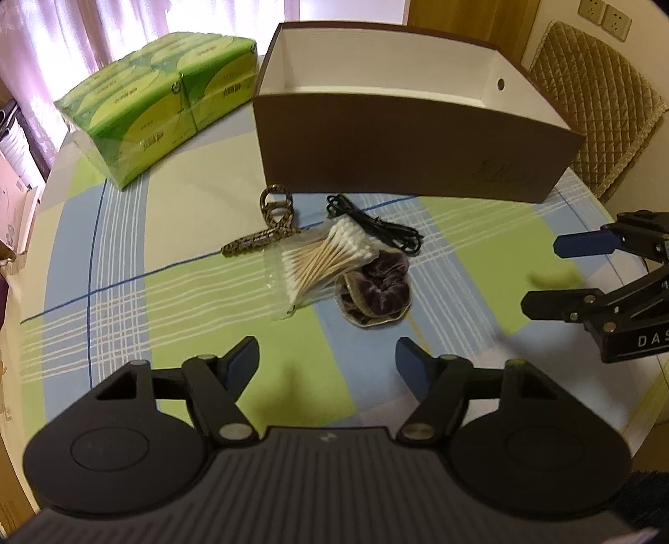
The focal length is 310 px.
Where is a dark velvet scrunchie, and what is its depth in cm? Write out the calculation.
Location: (379, 289)
Endpoints: (343, 313), (407, 276)
Size in the image = √((407 - 343)² + (313 - 276)²) = 74 px
Real size ≈ 5.8 cm
Depth = focal length × real size / size in the image = 310 × 5.8 / 74 = 24.3 cm
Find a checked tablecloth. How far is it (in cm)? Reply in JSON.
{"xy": [126, 293], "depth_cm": 25.3}
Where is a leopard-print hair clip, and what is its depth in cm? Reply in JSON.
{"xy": [268, 226], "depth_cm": 27.6}
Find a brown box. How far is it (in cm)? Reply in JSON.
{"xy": [402, 147], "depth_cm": 26.2}
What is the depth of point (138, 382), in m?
0.075
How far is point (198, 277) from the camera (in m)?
0.264
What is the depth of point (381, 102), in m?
0.222
